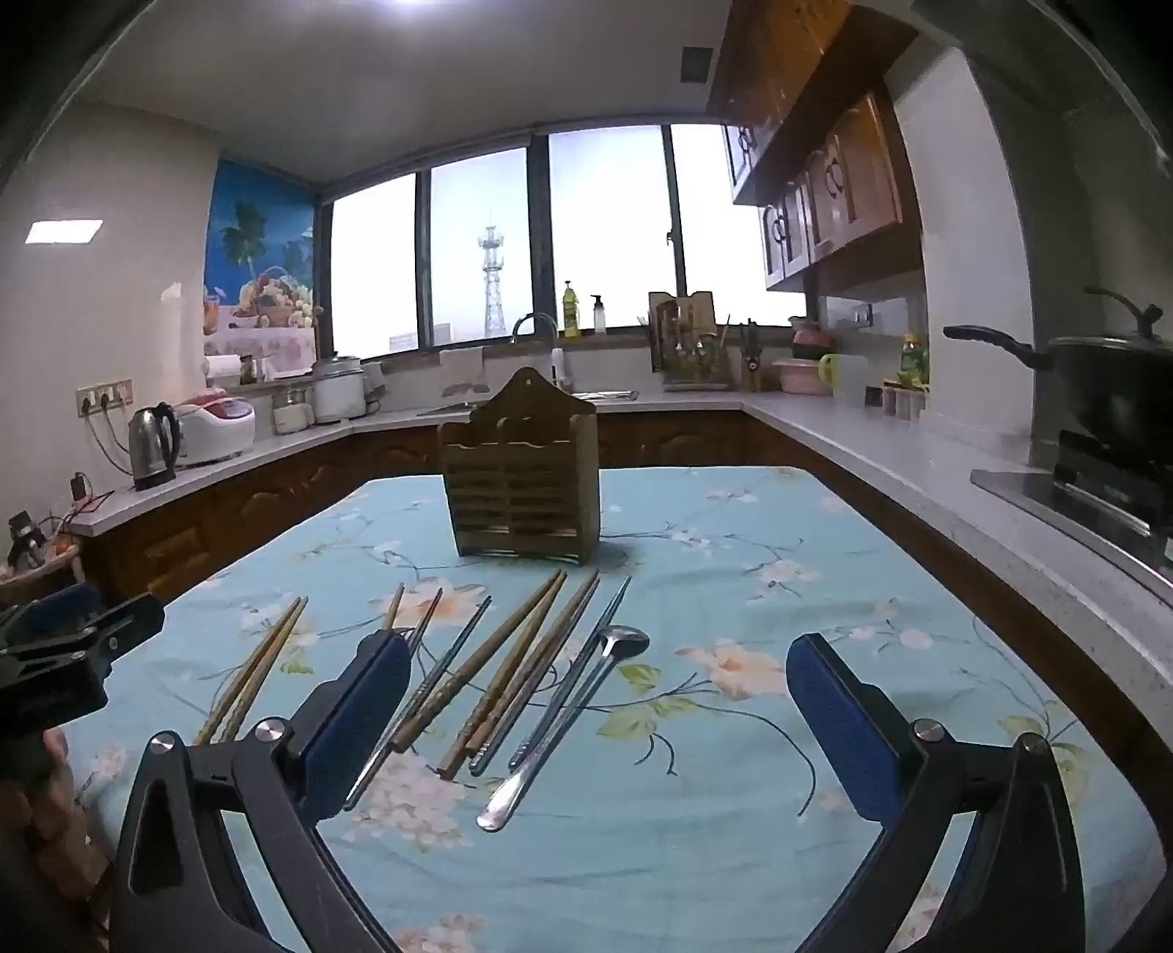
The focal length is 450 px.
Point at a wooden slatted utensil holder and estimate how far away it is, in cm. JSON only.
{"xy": [519, 468], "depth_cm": 41.5}
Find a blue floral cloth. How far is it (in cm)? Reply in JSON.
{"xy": [690, 819], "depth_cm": 15.9}
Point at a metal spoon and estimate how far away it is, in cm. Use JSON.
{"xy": [621, 643], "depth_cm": 29.6}
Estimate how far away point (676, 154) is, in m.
1.743
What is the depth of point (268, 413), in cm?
162.6
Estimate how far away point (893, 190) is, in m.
0.637
